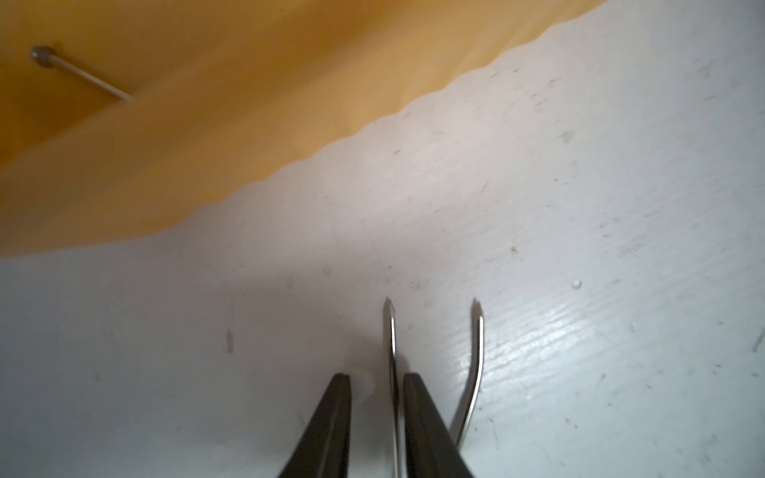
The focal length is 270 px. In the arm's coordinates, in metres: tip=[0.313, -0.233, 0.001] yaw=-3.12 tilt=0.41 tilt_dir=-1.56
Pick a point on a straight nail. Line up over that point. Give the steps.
Straight nail: pixel (391, 339)
Going straight down, the gripper lands at: (378, 385)
Offset right in the image ≈ 0.004 m
Offset up in the image ≈ 0.018 m
Image right, in the arm's axes = (cos(yaw), sin(yaw)) = (cos(-3.12), sin(-3.12)) = (-1.000, -0.022)
Image up, in the arm's axes = (-sin(yaw), cos(yaw)) = (0.022, -1.000)
Move = offset right × image right + offset up × image up = 0.004 × (-1.000, -0.022) + 0.018 × (0.022, -1.000) = (-0.004, -0.018) m
Goal = tip + move = (0.313, -0.233) + (-0.004, -0.018) = (0.309, -0.251) m
Length of the move = √((-0.004)² + (-0.018)²) = 0.018 m
Lined up before the move (within 0.02 m)? 0.018 < 0.02, so yes
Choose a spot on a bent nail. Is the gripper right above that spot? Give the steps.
Bent nail: pixel (476, 364)
Going straight down, the gripper lands at: (378, 385)
Offset right in the image ≈ 0.033 m
Offset up in the image ≈ 0.010 m
Image right, in the arm's axes = (cos(yaw), sin(yaw)) = (cos(-3.12), sin(-3.12)) = (-1.000, -0.022)
Image up, in the arm's axes = (-sin(yaw), cos(yaw)) = (0.022, -1.000)
Move = offset right × image right + offset up × image up = 0.033 × (-1.000, -0.022) + 0.010 × (0.022, -1.000) = (-0.033, -0.011) m
Goal = tip + move = (0.313, -0.233) + (-0.033, -0.011) = (0.280, -0.244) m
Length of the move = √((-0.033)² + (-0.011)²) = 0.035 m
Lined up (within 0.02 m)? 0.035 ≥ 0.02, so no
